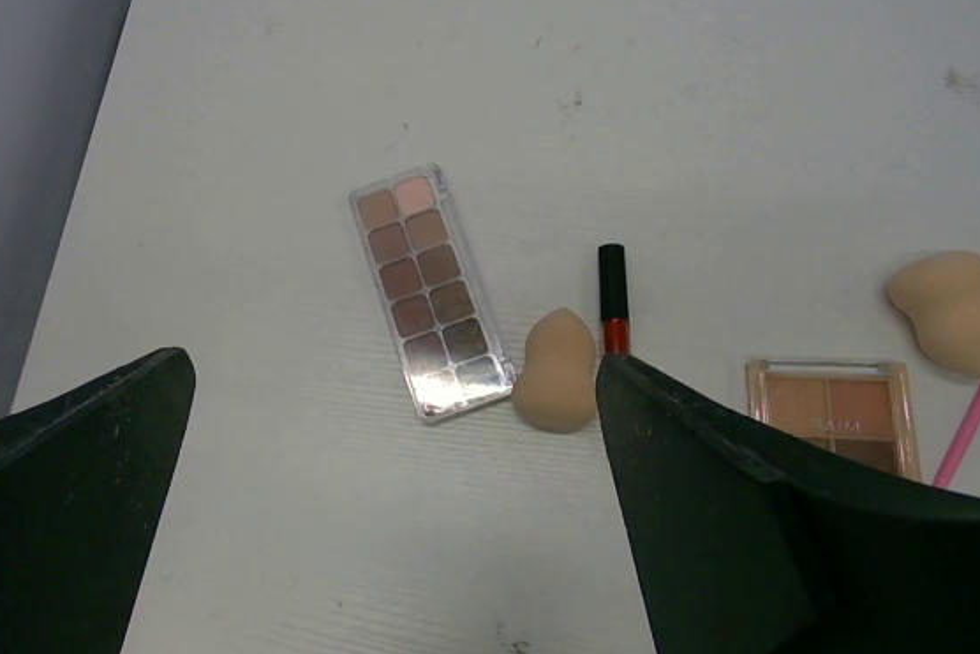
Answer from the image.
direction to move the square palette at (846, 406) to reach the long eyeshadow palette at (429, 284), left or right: left
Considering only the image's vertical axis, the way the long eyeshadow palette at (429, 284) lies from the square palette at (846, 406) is up.
